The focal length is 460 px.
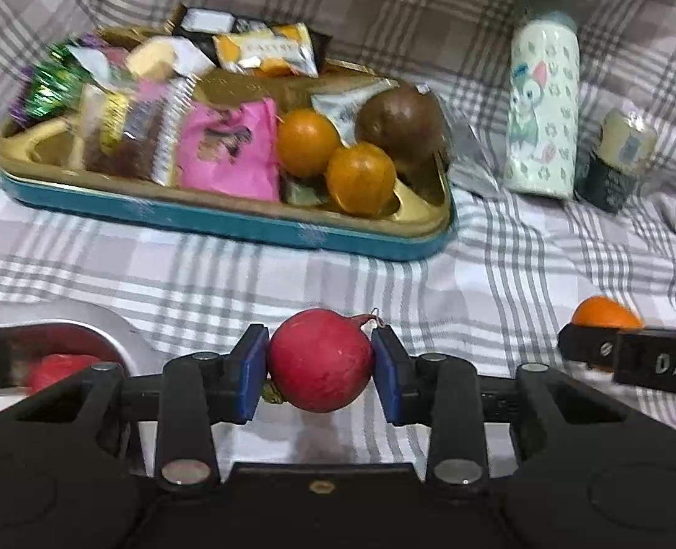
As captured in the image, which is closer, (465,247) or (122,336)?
(122,336)

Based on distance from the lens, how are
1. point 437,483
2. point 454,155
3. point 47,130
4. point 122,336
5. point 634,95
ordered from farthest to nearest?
point 634,95, point 454,155, point 47,130, point 122,336, point 437,483

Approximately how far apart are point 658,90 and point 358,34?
0.30m

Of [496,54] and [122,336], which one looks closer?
[122,336]

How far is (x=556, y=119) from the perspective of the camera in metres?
0.33

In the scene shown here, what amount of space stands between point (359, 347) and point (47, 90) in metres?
0.26

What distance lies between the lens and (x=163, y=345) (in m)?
0.21

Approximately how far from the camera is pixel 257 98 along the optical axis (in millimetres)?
288

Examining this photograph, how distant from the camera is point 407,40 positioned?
1.264ft

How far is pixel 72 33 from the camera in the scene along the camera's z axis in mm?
305

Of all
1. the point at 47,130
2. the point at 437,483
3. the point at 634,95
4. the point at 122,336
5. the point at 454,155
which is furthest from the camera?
the point at 634,95

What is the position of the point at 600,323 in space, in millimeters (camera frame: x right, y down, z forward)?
(132, 27, 206)

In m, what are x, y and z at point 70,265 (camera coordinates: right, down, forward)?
(-0.145, -0.002, 0.222)

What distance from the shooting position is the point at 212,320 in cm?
22.5

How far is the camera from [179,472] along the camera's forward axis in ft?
0.21

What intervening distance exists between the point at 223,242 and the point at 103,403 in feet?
0.60

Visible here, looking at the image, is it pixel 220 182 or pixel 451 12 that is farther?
pixel 451 12

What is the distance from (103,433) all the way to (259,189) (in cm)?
19.6

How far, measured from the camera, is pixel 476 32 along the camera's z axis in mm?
380

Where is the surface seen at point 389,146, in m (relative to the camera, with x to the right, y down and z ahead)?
(0.032, -0.080, 0.282)

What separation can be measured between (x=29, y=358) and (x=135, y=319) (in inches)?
2.35

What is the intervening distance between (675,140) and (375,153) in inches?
13.63

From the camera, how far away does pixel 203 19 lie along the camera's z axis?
33.6 cm
